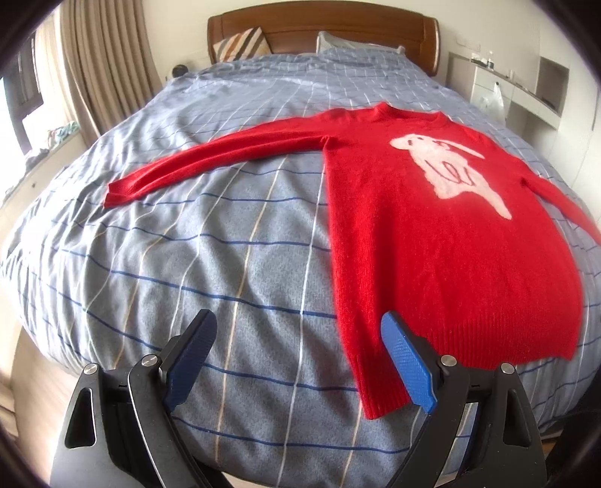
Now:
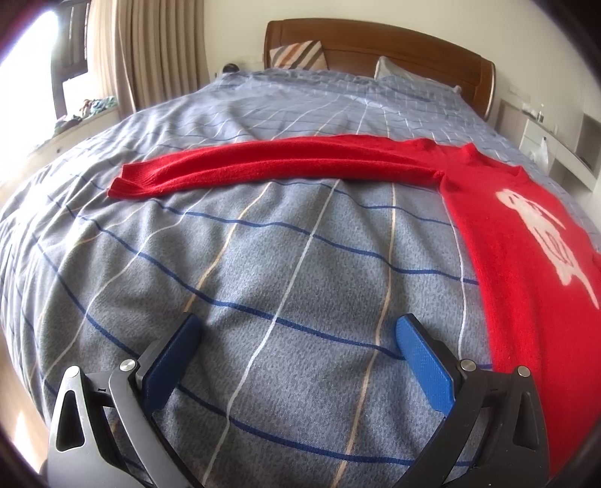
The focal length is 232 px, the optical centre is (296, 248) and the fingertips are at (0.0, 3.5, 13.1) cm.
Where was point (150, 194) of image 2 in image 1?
[133, 199]
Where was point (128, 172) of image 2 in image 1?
[113, 187]
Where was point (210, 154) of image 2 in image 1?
[165, 164]
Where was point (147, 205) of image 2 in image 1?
[132, 205]
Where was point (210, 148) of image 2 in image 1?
[166, 158]
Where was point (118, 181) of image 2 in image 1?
[108, 196]
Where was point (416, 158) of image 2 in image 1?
[315, 129]
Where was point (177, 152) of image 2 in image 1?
[144, 166]
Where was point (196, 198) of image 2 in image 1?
[161, 193]
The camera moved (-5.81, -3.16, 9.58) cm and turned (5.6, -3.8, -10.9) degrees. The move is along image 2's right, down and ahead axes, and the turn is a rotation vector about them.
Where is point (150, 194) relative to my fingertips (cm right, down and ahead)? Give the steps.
Match in image 1: (133, 199)
Lens distortion: too large to triangulate
Estimated depth ≈ 16.6 cm
Right of the camera ≈ -12.5 cm
Down from the camera ≈ -4.6 cm
From the fingertips = (right, down, depth) - fingertips = (-12.5, -4.6, 16.6) - (0.0, 3.5, 13.1) = (-12.5, -8.1, 3.5) cm
If I closed now, would that point be between the fingertips? no
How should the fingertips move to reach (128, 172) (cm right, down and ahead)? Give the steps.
Match in image 1: (113, 187)
Lens distortion: too large to triangulate
Estimated depth ≈ 18.7 cm
Right of the camera ≈ -17.7 cm
Down from the camera ≈ -8.1 cm
From the fingertips = (right, down, depth) - fingertips = (-17.7, -8.1, 18.7) - (0.0, 3.5, 13.1) = (-17.7, -11.6, 5.6) cm
If I closed now, would that point be between the fingertips? no
